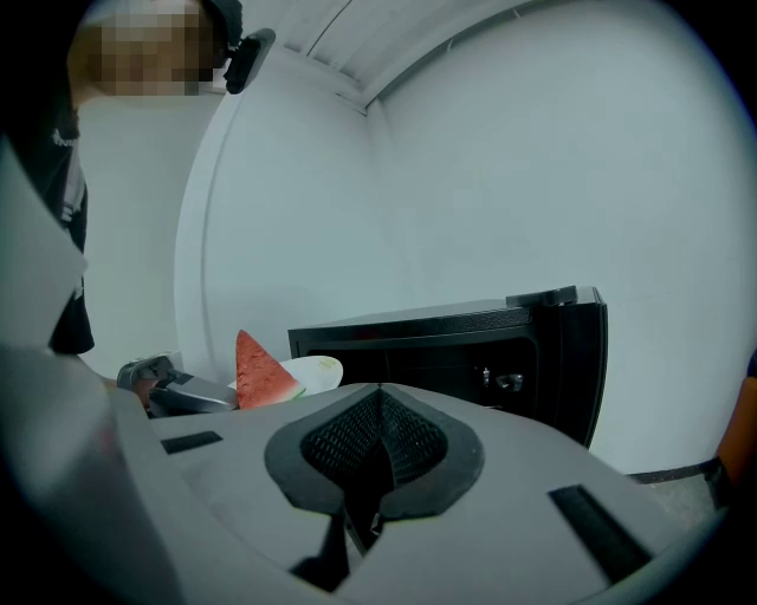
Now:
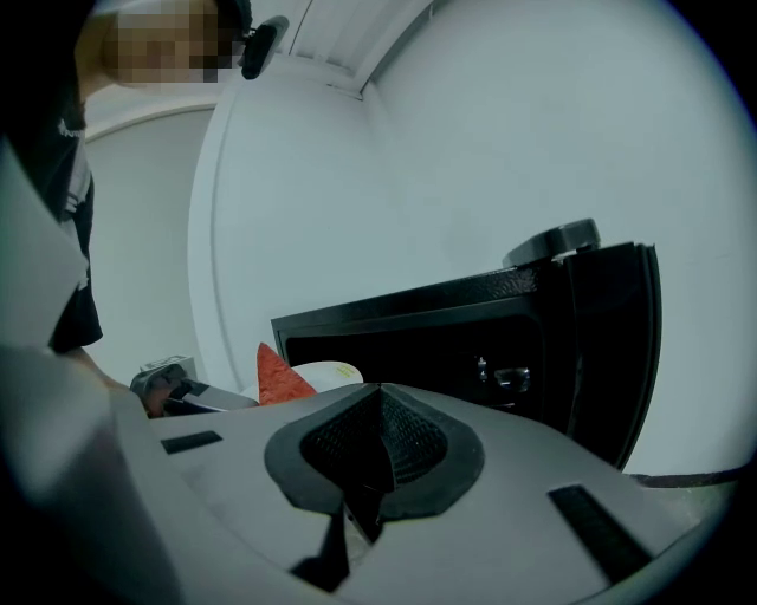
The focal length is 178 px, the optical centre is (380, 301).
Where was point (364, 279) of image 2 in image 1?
[365, 305]
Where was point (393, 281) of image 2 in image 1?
[388, 310]
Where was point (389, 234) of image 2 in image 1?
[389, 265]
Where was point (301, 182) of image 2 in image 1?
[319, 202]
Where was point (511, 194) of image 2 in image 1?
[504, 252]
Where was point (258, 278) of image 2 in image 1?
[267, 290]
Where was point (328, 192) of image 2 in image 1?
[342, 216]
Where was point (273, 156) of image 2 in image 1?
[297, 169]
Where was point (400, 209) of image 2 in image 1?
[403, 245]
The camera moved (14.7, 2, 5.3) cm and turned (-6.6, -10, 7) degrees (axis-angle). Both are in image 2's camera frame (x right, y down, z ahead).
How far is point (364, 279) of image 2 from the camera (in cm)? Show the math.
Same point in image 1: (365, 305)
Lens distortion: small
Without the rotation = (365, 305) rotated by (6.6, 10, -7) degrees = (395, 284)
Parallax in x = 395 − 364 = 31 px
Pixels from centre = 395 − 380 = 15 px
Depth = (focal length × move right − pixels from centre × move ahead) / parallax = (178 × 14.7 − 15 × 5.3) / 31 = (2616.6 − 79.5) / 31 = 2537.1 / 31 = 81.8 cm
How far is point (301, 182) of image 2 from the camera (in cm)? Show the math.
Same point in image 1: (319, 202)
Lens distortion: too large to triangulate
Depth ≈ 69.6 cm
